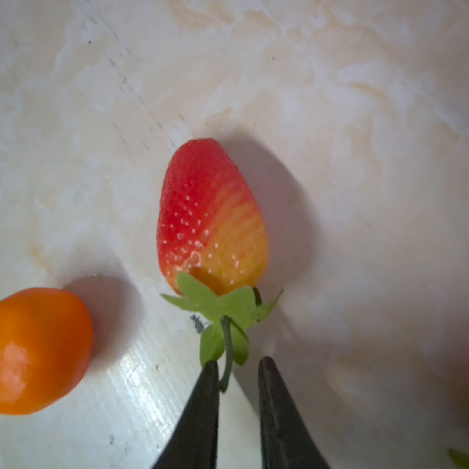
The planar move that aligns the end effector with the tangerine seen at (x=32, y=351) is 7 cm left and 1 cm up.
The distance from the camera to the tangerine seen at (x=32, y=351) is 9 cm.
